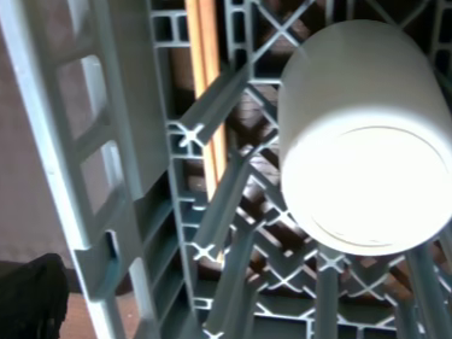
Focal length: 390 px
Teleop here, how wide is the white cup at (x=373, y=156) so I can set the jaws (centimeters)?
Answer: 5.5 centimeters, roughly.
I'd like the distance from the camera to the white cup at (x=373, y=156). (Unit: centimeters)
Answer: The depth is 12.0 centimeters.
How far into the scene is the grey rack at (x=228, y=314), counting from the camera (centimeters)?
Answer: 19.9 centimeters or so.
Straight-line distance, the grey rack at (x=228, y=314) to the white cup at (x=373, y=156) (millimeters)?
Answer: It comes to 124 millimeters.
